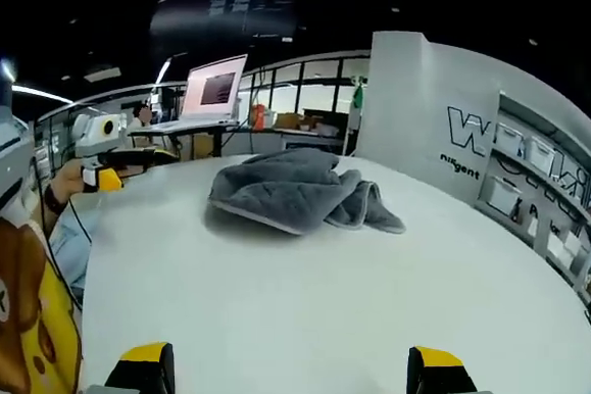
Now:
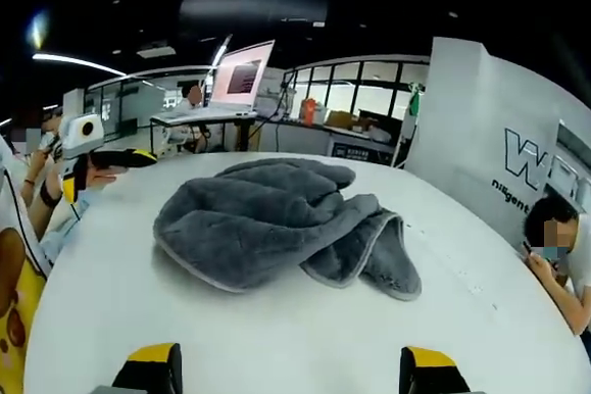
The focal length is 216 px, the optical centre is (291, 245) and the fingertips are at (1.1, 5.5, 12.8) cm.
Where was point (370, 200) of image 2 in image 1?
[357, 173]
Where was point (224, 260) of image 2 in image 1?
[292, 210]
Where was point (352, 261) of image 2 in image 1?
[357, 212]
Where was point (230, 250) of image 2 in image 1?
[297, 202]
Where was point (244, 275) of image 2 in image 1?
[306, 219]
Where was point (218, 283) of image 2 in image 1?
[288, 227]
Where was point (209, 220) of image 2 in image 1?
[271, 186]
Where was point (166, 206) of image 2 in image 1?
[215, 186]
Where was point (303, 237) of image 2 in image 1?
[337, 190]
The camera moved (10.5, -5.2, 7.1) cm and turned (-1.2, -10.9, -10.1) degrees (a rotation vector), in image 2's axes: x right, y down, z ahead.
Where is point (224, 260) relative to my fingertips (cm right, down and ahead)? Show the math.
Same point in image 1: (292, 210)
Lens distortion: small
Corrected for the turn = (292, 210) rotated by (1.2, 10.9, 10.1) degrees = (340, 209)
Shift in x = 340 - 224 = 116 px
Pixels from centre = 340 - 291 = 49 px
Depth = (focal length · move right - pixels from centre · move ahead) / shift = (216 · 10.5 - 49 · 7.1) / 116 = (2268 - 347.9) / 116 = 1920.1 / 116 = 16.6 cm
Right of the camera ≈ -5.4 cm
Down from the camera ≈ 1.2 cm
Offset = (right, down, depth) - fingertips = (-5.4, 1.2, 16.6) - (1.1, 5.5, 12.8) = (-6.5, -4.3, 3.8) cm
Between the fingers? no
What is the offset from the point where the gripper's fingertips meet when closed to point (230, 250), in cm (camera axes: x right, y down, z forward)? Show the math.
Same point in image 1: (297, 202)
Lens distortion: small
Corrected for the turn = (297, 202) rotated by (1.2, 10.9, 10.1) degrees = (347, 202)
Shift in x = 347 - 230 = 117 px
Pixels from centre = 347 - 291 = 56 px
Depth = (focal length · move right - pixels from centre · move ahead) / shift = (216 · 10.5 - 56 · 7.1) / 117 = (2268 - 397.6) / 117 = 1870.4 / 117 = 16.0 cm
Right of the camera ≈ -4.7 cm
Down from the camera ≈ 0.4 cm
Offset = (right, down, depth) - fingertips = (-4.7, 0.4, 16.0) - (1.1, 5.5, 12.8) = (-5.8, -5.1, 3.2) cm
Between the fingers? no
